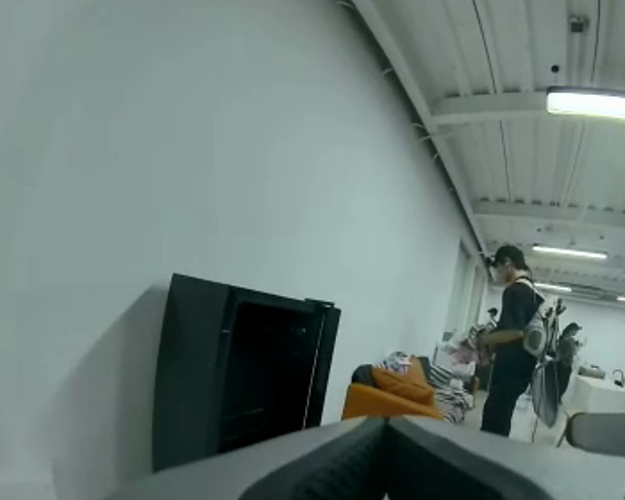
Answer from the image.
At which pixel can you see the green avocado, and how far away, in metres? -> Can't see any green avocado
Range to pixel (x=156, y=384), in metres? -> 0.82
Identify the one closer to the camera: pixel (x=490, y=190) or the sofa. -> sofa
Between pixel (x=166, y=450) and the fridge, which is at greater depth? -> fridge
